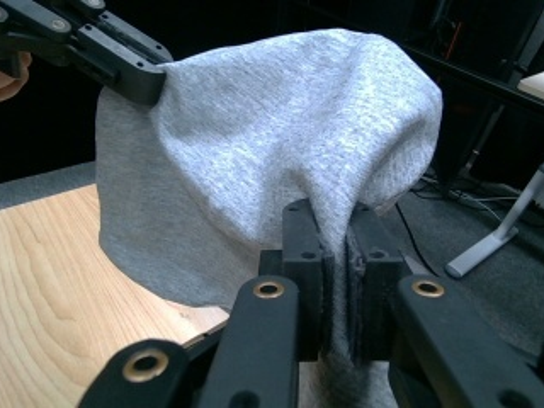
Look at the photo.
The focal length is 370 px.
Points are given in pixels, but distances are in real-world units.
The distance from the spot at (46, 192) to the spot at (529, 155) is 217.3 cm.
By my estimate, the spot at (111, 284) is 44.5 cm from the camera.
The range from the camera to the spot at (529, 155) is 172.4 cm.
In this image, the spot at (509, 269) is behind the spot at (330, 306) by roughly 135.6 cm.
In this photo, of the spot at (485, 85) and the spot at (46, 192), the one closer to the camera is the spot at (485, 85).
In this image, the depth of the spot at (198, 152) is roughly 17.2 cm.
